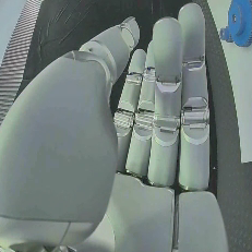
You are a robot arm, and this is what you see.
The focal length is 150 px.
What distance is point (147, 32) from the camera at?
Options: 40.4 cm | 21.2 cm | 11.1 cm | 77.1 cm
77.1 cm
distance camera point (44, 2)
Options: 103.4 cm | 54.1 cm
103.4 cm
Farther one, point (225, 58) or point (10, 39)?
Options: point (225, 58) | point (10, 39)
point (10, 39)
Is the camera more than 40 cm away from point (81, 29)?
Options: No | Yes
Yes
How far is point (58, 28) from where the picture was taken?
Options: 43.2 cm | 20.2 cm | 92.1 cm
92.1 cm
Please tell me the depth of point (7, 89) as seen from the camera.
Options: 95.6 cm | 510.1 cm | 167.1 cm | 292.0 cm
95.6 cm
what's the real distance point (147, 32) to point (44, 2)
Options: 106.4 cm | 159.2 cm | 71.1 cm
106.4 cm
